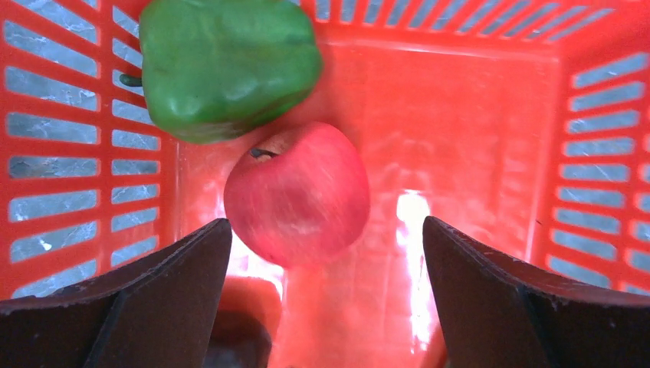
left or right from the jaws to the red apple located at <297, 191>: left
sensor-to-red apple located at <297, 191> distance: 6 in
